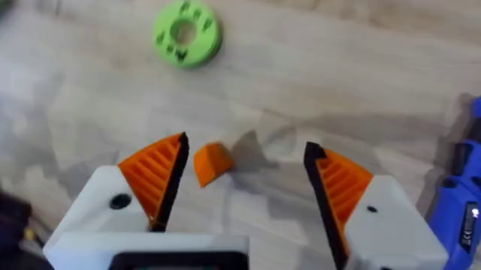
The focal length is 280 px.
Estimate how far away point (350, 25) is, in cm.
32.8
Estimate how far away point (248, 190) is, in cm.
35.0
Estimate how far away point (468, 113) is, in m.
0.304
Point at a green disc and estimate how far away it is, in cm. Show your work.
Position in the image: (188, 38)
Opposite edges: (153, 38), (220, 28)
Span in the image = sqrt((220 - 153)**2 + (38 - 28)**2) = 68 px
Actual span ~ 8.8 cm
Depth = focal length * actual span / span in the image = 280 * 8.8 / 68 = 36.2 cm
